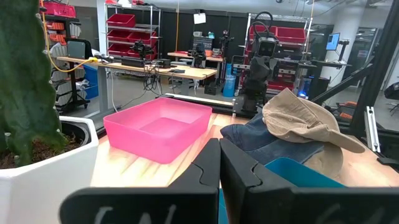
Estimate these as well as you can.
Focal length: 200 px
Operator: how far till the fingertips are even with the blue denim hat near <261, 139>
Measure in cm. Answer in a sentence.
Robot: The forward distance from the fingertips along the tool axis to the blue denim hat near <261, 139> is 31.3cm.
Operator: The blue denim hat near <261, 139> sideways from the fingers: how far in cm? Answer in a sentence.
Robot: Taken left-right from the claw, the blue denim hat near <261, 139> is located 12.5cm right.
